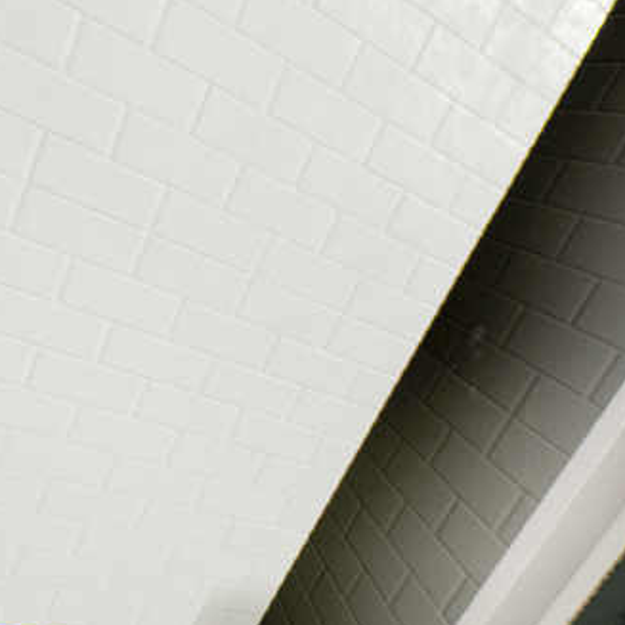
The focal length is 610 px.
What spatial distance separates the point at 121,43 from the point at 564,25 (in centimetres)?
154

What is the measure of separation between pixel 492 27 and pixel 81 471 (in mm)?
2146

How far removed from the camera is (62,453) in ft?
7.08

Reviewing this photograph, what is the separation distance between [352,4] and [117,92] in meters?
0.79

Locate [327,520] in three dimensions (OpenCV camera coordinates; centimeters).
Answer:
(6, 94, 266)

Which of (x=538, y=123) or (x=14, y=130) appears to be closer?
(x=14, y=130)

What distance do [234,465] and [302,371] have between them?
1.59ft

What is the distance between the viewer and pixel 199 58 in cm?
193

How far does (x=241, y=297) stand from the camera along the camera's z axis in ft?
7.32

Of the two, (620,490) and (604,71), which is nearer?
(620,490)

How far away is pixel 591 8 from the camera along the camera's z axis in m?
2.38

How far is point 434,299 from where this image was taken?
8.37 ft

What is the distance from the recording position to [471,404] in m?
2.23

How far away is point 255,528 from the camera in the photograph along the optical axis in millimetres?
2611

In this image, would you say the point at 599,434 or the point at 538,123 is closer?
the point at 599,434

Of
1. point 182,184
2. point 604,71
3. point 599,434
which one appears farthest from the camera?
point 604,71

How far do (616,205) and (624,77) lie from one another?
0.48 metres

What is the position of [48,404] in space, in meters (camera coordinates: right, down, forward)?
(-0.95, 0.33, 2.08)

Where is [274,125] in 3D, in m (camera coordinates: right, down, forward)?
(-0.14, -0.60, 2.08)

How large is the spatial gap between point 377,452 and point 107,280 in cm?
130

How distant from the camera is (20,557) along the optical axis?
7.32ft

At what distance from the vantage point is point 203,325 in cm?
221

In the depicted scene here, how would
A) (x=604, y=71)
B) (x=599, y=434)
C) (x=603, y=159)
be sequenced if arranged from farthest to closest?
1. (x=604, y=71)
2. (x=603, y=159)
3. (x=599, y=434)
